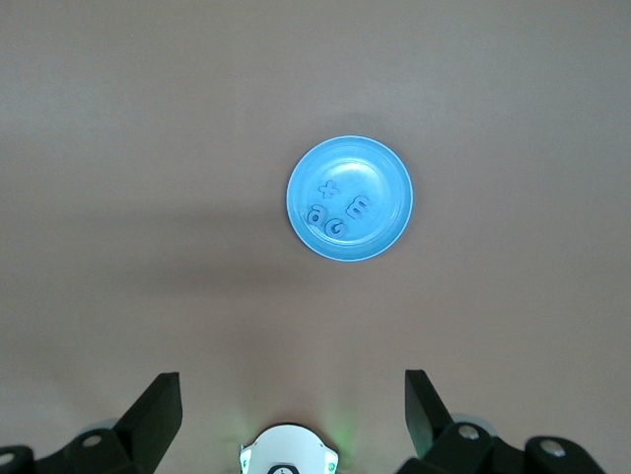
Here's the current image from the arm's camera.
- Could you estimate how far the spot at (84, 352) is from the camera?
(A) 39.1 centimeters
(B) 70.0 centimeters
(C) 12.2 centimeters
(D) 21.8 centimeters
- B
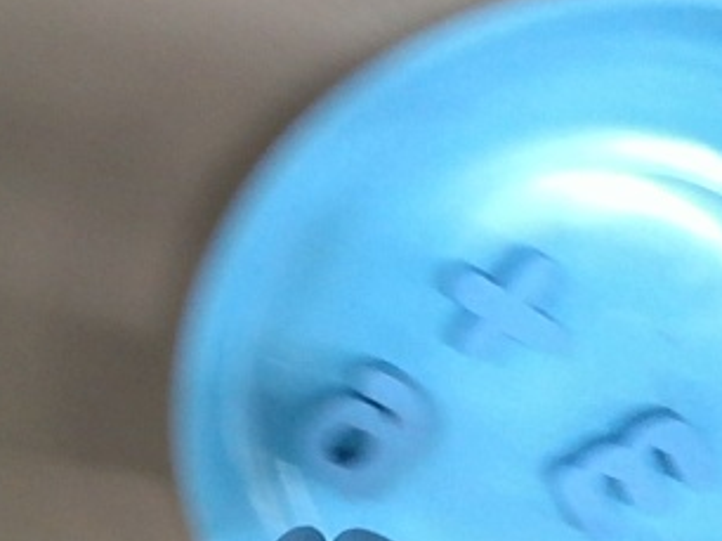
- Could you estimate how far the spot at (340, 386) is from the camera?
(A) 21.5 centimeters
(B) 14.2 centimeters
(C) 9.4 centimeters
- A
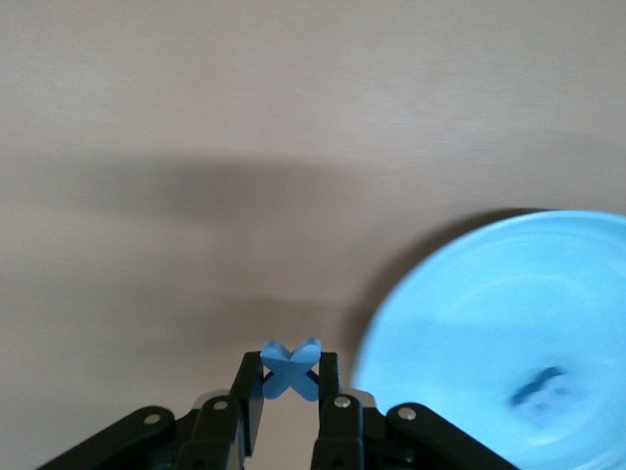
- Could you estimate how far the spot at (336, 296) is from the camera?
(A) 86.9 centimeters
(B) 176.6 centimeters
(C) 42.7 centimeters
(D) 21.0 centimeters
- D
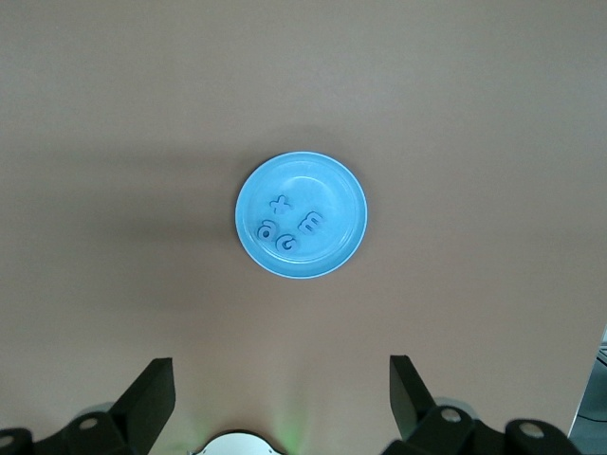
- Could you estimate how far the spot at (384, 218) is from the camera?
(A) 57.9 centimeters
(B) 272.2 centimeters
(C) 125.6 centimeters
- A
